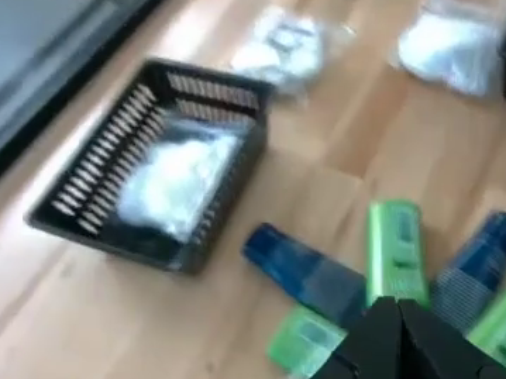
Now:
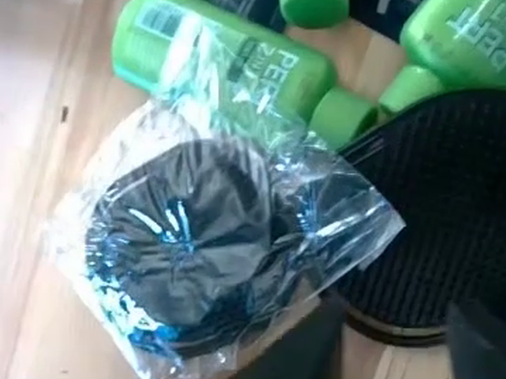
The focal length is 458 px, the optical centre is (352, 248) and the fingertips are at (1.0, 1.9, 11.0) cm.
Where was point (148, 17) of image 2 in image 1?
[302, 328]
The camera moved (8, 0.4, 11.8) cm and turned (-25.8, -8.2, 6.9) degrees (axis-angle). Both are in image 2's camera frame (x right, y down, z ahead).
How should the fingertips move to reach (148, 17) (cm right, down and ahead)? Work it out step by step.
In image 1: (302, 328)
Lens distortion: small
Corrected for the turn = (302, 328) rotated by (25.8, 8.2, -6.9) degrees = (366, 119)
Parallax in x = 366 - 148 = 218 px
Pixels from centre = 366 - 352 = 14 px
Depth = (focal length * move right - pixels from centre * move ahead) / parallax = (458 * 8 - 14 * 11.8) / 218 = (3664 - 165.2) / 218 = 3498.8 / 218 = 16.0 cm
Right of the camera: about -7.3 cm
Down from the camera: about -8.1 cm
From the fingertips = (right, down, depth) - fingertips = (-7.3, -8.1, 16.0) - (1.0, 1.9, 11.0) = (-8.3, -10.0, 5.0) cm
If I closed now, would that point be between the fingertips? no
